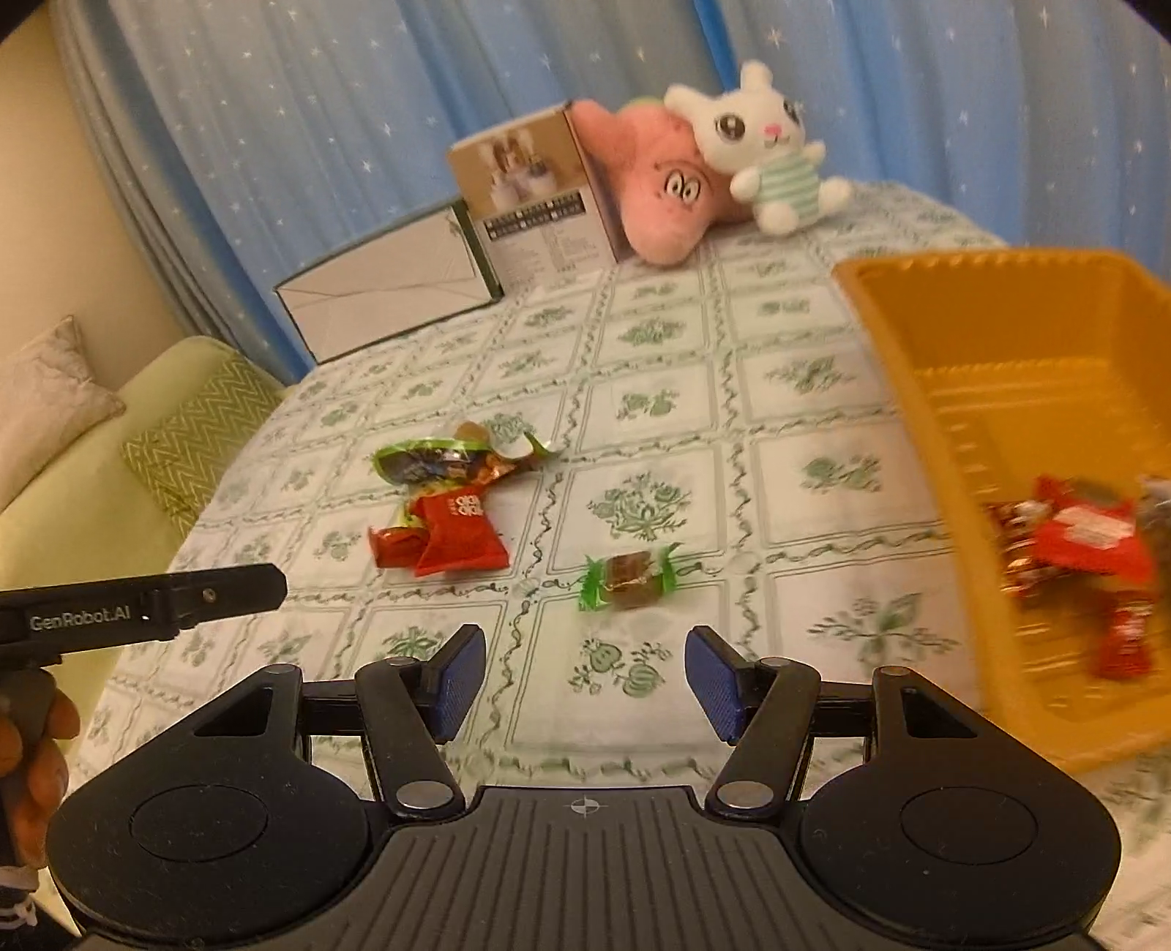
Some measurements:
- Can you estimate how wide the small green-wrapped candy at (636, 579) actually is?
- Something like 2.2 centimeters.
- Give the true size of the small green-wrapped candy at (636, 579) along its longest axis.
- 4.0 centimeters, roughly.
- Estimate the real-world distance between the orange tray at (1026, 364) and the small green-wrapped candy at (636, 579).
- Roughly 26.8 centimeters.
